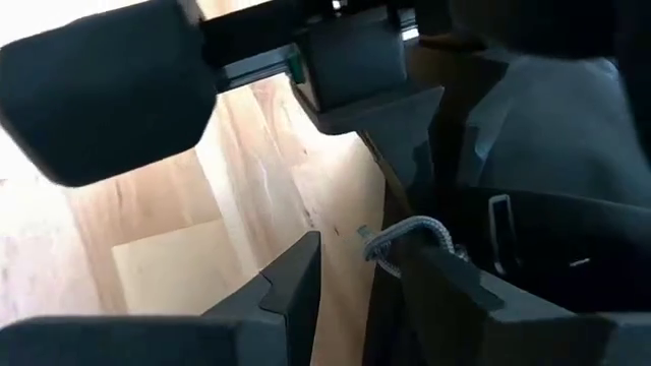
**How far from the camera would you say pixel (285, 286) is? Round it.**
Somewhere near 7 centimetres.

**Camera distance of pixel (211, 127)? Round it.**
About 17 centimetres.

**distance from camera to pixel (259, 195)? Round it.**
I'd say 16 centimetres.

